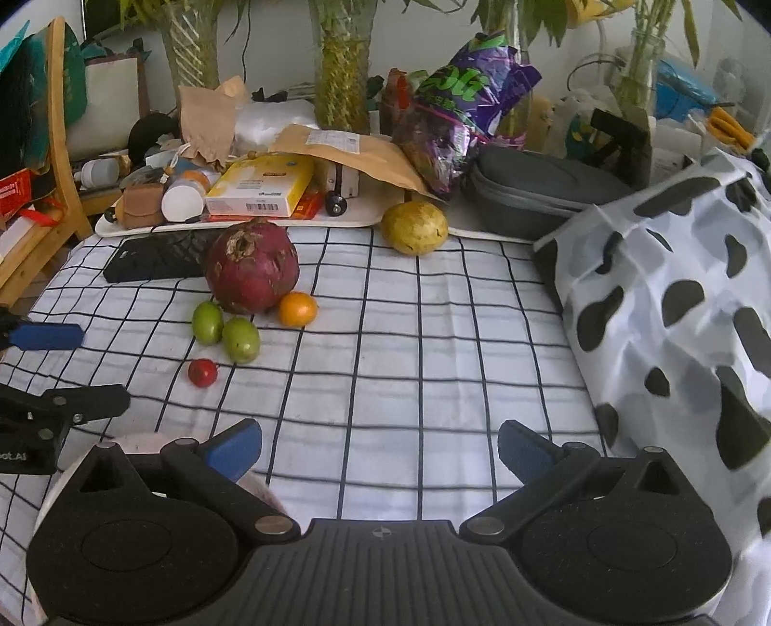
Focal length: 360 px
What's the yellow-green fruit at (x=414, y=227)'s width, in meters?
It's about 0.063 meters across.
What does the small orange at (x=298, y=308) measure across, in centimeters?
The small orange at (x=298, y=308): about 3.2 centimeters.
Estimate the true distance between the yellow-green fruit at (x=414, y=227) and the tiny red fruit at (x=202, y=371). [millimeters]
Looks like 218 millimeters.
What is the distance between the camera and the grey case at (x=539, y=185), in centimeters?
I'd estimate 30.9 centimeters.
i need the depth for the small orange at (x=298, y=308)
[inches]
10.7 inches from the camera.
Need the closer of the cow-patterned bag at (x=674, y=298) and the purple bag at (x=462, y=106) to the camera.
The cow-patterned bag, by the look of it.
